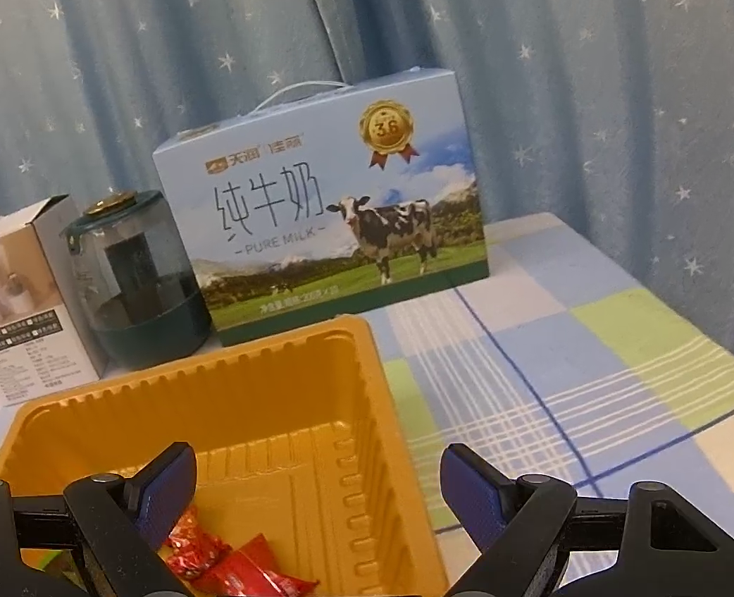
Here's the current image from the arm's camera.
What depth would a depth sensor at the camera report for the spot at 707,350?

roughly 339 mm

How far into the scene is the spot at 32,137, counting from the camera?

roughly 733 mm

Estimate the distance between the camera and the spot at 318,303.

roughly 499 mm

What's the 3D distance the spot at 259,568 to the spot at 318,303?

roughly 291 mm

